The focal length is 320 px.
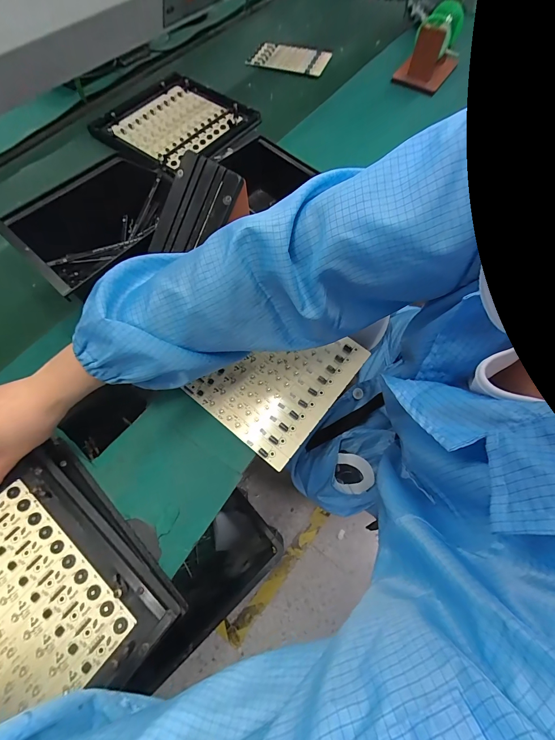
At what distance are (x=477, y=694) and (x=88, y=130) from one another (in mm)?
910

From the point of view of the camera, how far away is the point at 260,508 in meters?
1.016

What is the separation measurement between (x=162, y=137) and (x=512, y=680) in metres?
0.834

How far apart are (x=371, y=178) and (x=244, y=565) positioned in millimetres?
975

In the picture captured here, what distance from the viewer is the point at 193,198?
337mm

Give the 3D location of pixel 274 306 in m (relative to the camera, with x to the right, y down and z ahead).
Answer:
(-0.002, -0.061, 0.307)

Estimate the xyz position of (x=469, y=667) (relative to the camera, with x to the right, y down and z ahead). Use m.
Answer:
(0.079, 0.122, 0.131)

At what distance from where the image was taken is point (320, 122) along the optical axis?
2.104ft

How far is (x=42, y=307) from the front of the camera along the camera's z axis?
0.485 meters

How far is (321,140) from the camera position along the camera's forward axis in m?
0.633

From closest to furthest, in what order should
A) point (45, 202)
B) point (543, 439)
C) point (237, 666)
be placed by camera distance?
point (543, 439)
point (237, 666)
point (45, 202)

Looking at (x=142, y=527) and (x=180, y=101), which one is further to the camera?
(x=180, y=101)

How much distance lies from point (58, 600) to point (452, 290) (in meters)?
0.453

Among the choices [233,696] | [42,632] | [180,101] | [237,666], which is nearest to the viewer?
[233,696]

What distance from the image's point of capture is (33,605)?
29.9cm

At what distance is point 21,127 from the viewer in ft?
1.963

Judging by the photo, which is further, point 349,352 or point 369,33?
point 369,33

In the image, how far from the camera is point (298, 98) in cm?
73.8

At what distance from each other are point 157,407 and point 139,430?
0.035 meters

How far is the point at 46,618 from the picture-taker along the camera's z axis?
0.295 m

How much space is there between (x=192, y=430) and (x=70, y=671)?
0.233 metres

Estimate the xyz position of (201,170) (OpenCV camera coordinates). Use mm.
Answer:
(-79, -206, 330)

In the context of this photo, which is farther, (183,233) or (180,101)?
(180,101)
